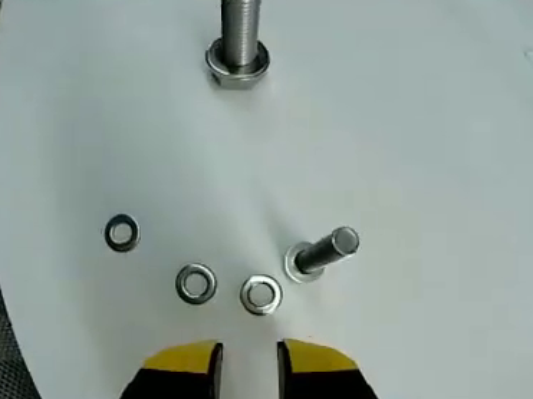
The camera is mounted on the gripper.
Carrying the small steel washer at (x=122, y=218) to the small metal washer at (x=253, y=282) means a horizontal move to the right in the frame.
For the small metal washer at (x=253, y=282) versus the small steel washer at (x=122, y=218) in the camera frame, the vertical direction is down.
